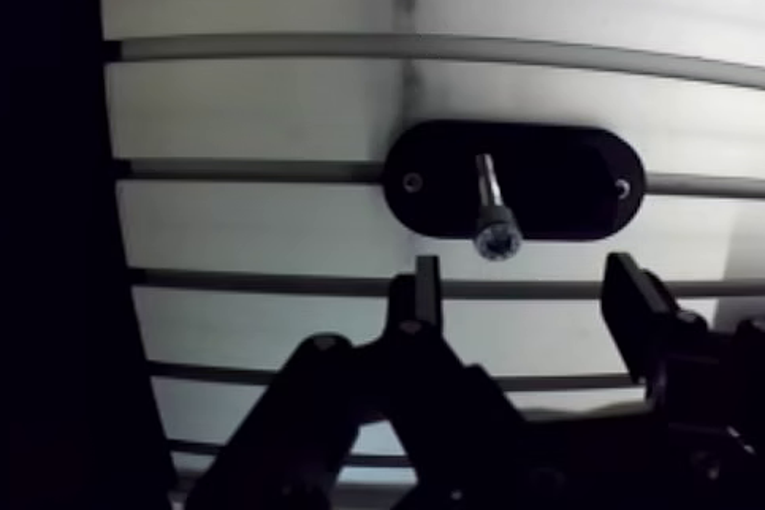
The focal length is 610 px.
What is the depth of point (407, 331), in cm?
13.1
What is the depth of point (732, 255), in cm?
25.4
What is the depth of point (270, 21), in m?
0.215
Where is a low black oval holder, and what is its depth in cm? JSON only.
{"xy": [567, 170], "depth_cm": 22.8}
